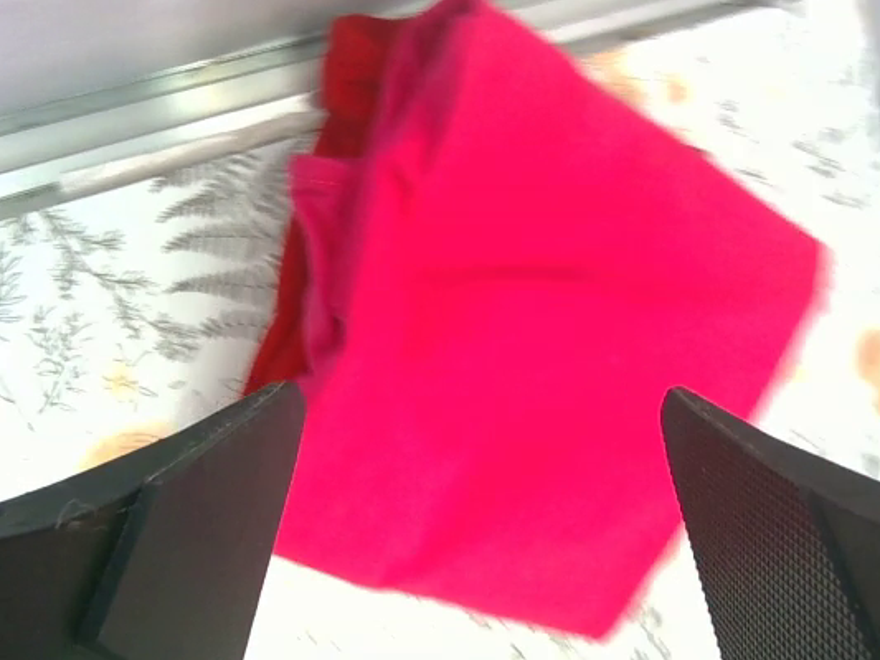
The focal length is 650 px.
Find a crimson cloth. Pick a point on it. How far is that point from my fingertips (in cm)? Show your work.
Where the fingertips would meet: pixel (476, 401), depth: about 14.9 cm
Crimson cloth: pixel (534, 263), depth: about 28.9 cm
Ahead = object depth - fingertip depth = 28.9 - 14.9 = 14.0 cm
Right of the fingertips: about 2.4 cm
Down from the fingertips: about -4.5 cm
Straight-line distance = sqrt(ahead^2 + right^2 + down^2) = sqrt(14.0^2 + 2.4^2 + (-4.5)^2) = 14.9 cm
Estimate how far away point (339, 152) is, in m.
0.287
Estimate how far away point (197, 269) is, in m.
0.284
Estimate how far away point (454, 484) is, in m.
0.295
